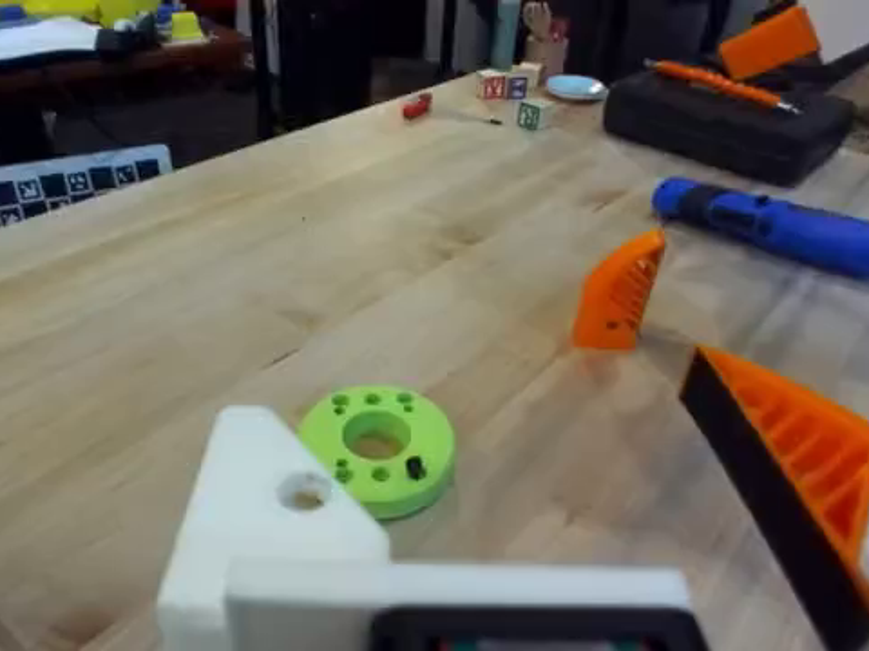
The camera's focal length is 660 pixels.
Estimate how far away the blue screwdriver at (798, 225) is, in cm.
54.8
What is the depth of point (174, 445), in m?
0.385
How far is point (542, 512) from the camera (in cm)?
35.5
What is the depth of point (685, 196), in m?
0.612
